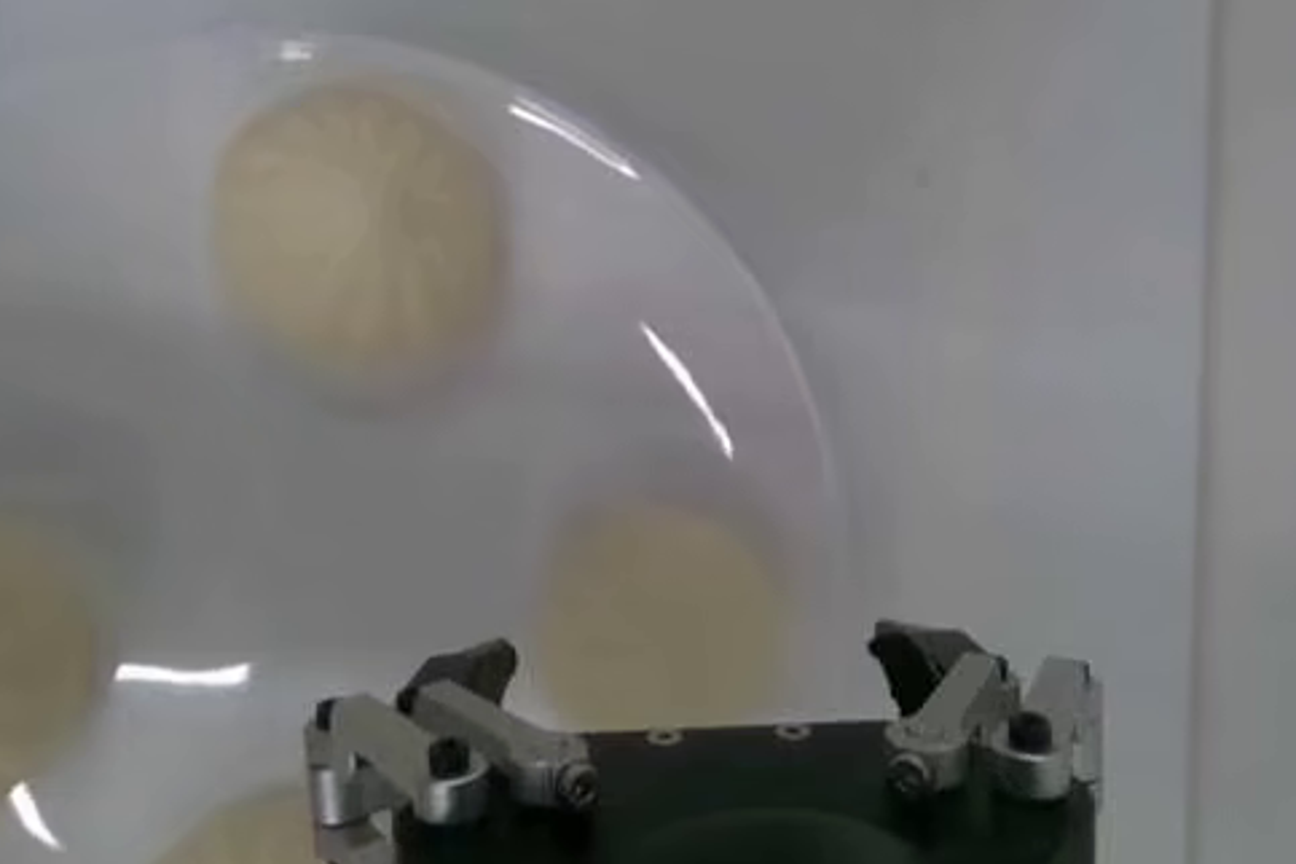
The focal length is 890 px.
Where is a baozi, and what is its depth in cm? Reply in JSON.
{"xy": [658, 615], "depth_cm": 29.6}
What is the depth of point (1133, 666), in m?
0.370
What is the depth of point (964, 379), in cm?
35.4
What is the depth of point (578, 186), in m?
0.287
